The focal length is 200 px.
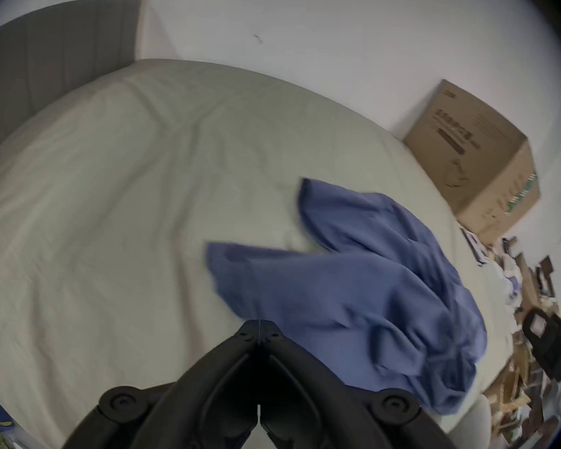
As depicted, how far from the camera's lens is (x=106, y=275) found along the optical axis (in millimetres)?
122

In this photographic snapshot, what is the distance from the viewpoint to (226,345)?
72 millimetres

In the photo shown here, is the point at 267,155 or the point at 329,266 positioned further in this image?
the point at 267,155

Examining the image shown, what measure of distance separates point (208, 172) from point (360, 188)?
0.270 meters

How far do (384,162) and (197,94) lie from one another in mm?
533

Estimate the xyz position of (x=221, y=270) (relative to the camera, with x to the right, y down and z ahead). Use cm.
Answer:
(-5.1, 4.0, 16.5)

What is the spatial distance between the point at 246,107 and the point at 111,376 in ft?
1.658

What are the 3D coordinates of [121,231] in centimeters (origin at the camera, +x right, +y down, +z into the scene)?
(-15.2, 0.4, 15.0)

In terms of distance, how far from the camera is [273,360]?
0.065m

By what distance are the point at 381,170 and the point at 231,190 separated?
1.355ft

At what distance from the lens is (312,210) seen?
23.9cm

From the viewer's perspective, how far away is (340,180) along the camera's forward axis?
0.343 meters

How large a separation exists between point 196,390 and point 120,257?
15.2cm

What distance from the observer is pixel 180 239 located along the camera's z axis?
0.171 meters

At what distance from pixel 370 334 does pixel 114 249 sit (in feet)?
0.846

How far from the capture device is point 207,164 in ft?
0.805

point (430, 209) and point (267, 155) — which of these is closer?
point (267, 155)

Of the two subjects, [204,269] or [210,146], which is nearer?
[204,269]

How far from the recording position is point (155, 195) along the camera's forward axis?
0.617 ft

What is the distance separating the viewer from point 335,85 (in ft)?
2.643

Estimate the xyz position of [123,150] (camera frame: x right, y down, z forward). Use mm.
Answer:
(-216, -109, 209)

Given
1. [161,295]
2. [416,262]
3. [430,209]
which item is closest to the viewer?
[161,295]

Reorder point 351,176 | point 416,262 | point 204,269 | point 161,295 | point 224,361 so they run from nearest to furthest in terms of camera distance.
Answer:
point 224,361 < point 161,295 < point 204,269 < point 416,262 < point 351,176
